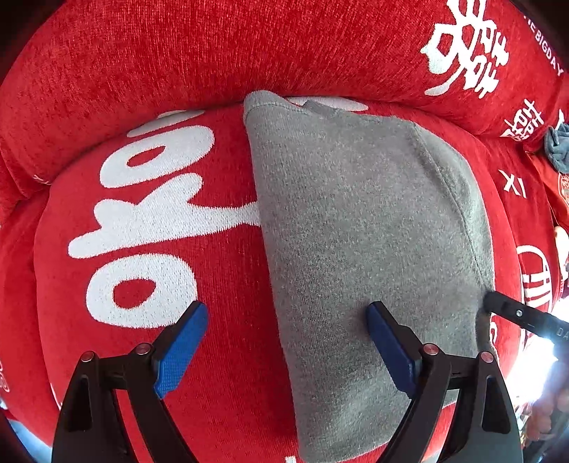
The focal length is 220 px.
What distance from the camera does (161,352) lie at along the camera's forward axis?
0.221 feet

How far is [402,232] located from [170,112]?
0.256 m

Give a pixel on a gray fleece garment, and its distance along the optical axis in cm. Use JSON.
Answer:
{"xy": [356, 232], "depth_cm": 13.0}

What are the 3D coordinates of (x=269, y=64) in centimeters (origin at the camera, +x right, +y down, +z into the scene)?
(-1.5, -15.8, 14.9)

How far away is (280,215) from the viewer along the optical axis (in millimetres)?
136

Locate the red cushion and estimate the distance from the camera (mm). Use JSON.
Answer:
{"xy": [231, 362], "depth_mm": 138}

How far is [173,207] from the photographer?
169 mm

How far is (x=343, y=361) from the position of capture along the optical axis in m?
0.103

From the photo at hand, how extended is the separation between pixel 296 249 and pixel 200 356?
10.6cm

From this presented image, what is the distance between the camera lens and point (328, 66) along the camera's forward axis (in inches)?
6.25

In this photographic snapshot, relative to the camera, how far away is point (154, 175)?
7.00 inches

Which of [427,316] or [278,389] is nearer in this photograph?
[427,316]

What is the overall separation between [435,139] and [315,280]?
0.190 metres

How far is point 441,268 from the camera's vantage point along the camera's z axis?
124 mm

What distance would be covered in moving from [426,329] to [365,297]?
49 millimetres

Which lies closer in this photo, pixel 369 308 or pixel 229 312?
pixel 369 308

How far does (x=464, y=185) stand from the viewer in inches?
5.71

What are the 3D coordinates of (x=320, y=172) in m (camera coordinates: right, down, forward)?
(0.024, -0.048, 0.146)

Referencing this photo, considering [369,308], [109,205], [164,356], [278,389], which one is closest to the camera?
[164,356]
